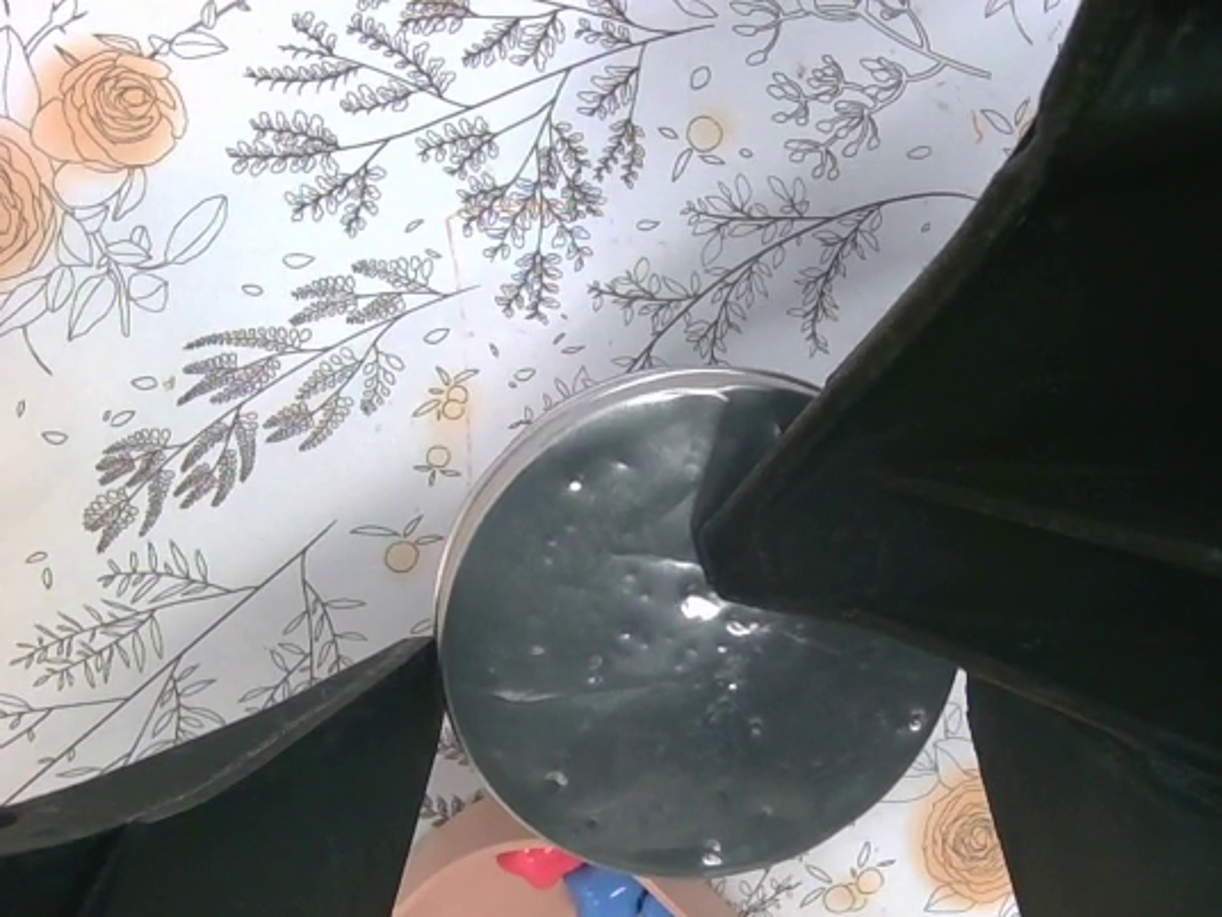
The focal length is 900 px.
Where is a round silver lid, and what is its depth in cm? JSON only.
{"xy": [666, 728], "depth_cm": 13.9}
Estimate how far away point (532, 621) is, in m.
0.132
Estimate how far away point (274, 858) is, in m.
0.093
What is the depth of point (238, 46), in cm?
20.9
